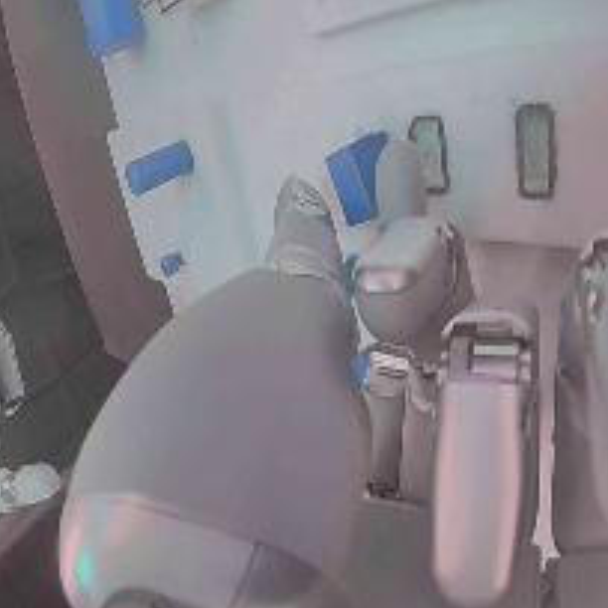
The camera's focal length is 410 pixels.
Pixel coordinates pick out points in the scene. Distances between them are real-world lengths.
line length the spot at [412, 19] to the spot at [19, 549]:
131.6 centimetres
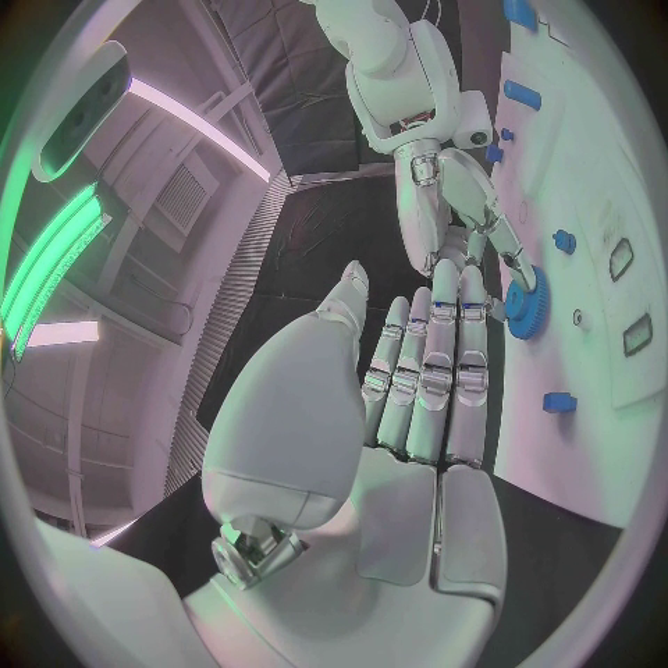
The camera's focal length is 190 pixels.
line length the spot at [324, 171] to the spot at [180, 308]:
170.8 centimetres
